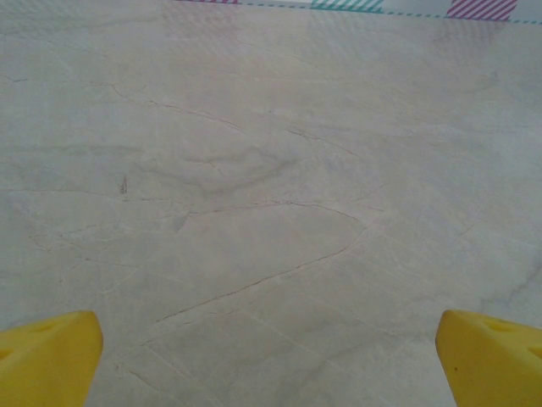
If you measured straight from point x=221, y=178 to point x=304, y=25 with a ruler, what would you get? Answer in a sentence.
Point x=304, y=25 lies at a distance from point x=221, y=178 of about 9.1in.
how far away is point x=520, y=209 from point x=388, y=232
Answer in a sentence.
Point x=388, y=232 and point x=520, y=209 are 3.7in apart.
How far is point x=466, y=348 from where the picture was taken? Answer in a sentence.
From the lens, point x=466, y=348 is about 3.3in away.
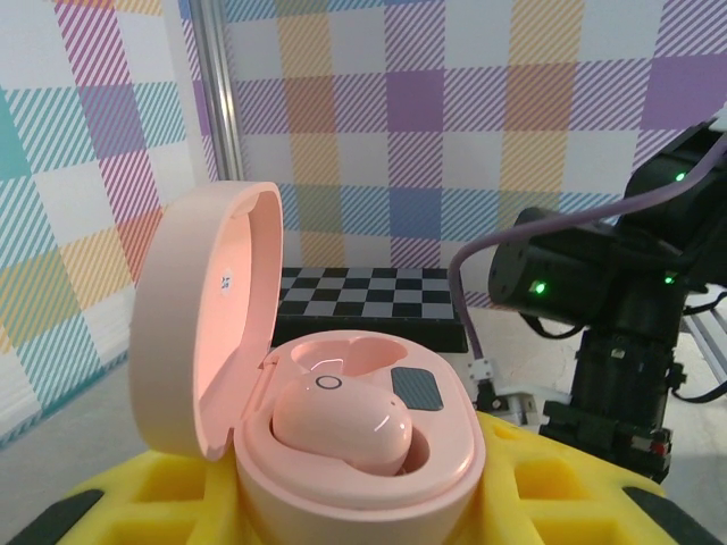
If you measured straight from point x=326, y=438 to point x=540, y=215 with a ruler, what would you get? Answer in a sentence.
Point x=540, y=215 lies at a distance from point x=326, y=438 of about 10.3in.
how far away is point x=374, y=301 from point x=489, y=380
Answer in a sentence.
Point x=489, y=380 and point x=374, y=301 are 12.2in apart.
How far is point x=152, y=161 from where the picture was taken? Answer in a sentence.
From the lens, point x=152, y=161 is about 26.1in away.
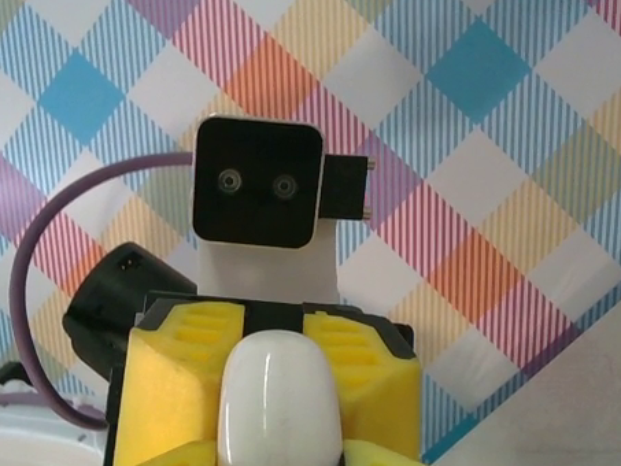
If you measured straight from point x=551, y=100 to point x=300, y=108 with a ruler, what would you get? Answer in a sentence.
Point x=300, y=108 lies at a distance from point x=551, y=100 of about 11.6in.
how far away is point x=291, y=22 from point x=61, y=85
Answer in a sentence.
Point x=61, y=85 and point x=291, y=22 are 12.1in apart.
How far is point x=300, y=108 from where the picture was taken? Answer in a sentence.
From the lens, point x=300, y=108 is about 26.6in away.
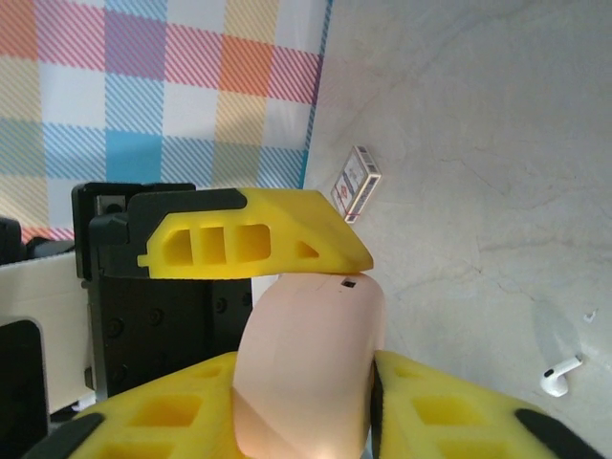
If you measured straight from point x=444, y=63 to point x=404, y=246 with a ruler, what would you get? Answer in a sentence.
Point x=404, y=246 lies at a distance from point x=444, y=63 of about 7.4in.
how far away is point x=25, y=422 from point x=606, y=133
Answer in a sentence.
Point x=606, y=133 and point x=25, y=422 are 12.3in apart.
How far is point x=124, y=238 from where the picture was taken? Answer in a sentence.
From the lens, point x=124, y=238 is about 4.6in away.
